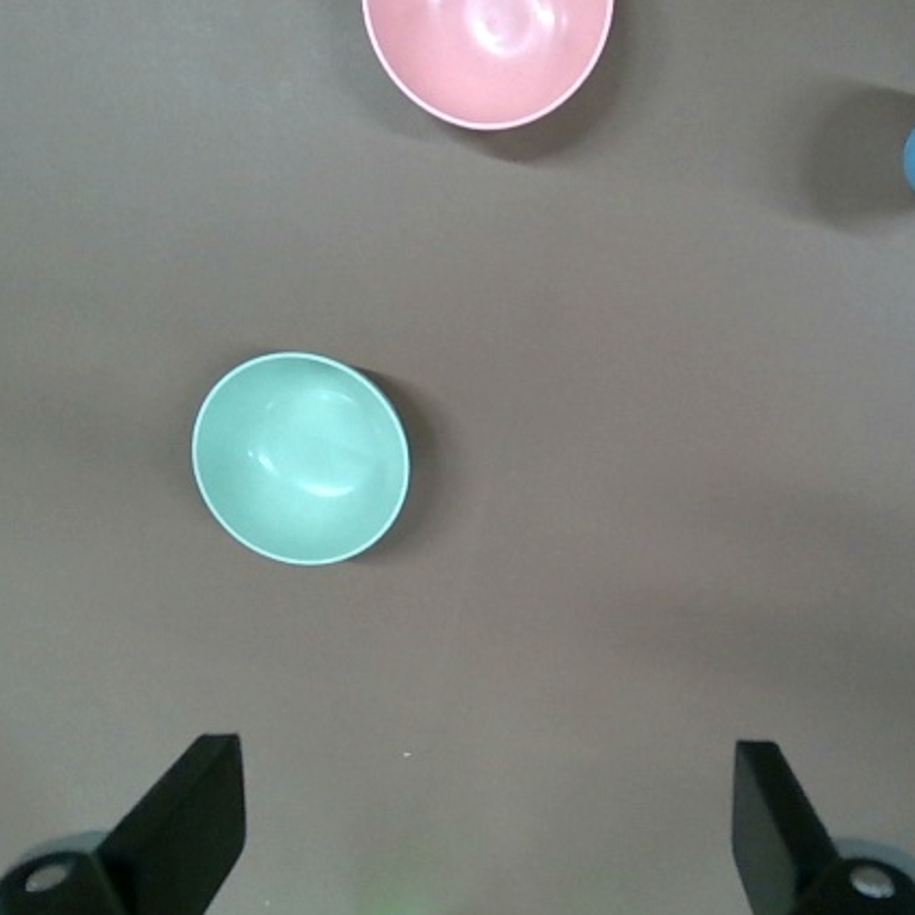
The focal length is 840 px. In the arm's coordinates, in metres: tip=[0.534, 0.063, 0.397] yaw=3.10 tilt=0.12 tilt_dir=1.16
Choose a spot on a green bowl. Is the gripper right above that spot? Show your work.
Green bowl: at (298, 445)
Spot straight below the gripper: (555, 408)
Offset right in the picture ≈ -0.172 m
Offset up in the picture ≈ -0.024 m
Picture right, in the arm's axes = (cos(yaw), sin(yaw)) = (cos(3.10), sin(3.10)) = (-0.999, 0.042)
Picture up, in the arm's axes = (-sin(yaw), cos(yaw)) = (-0.042, -0.999)
Move = offset right · picture right + offset up · picture up = -0.172 · (-0.999, 0.042) + (-0.024) · (-0.042, -0.999) = (0.173, 0.017) m
Target = tip + move = (0.534, 0.063) + (0.173, 0.017) = (0.707, 0.080) m
Distance to move = √(0.173² + 0.017²) = 0.174 m
Lined up (within 0.02 m)? 0.174 ≥ 0.02, so no
